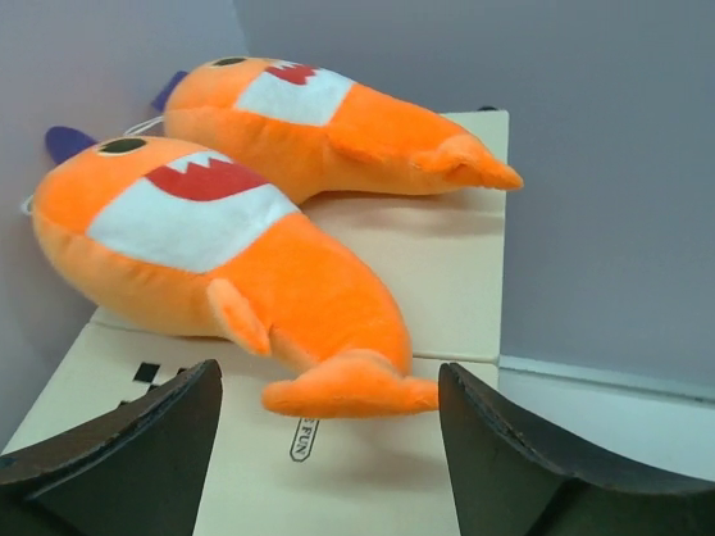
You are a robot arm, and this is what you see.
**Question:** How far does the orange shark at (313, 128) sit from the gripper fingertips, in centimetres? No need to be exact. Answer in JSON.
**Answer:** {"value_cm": 19}

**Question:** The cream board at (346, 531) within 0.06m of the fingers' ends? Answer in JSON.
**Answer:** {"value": false}

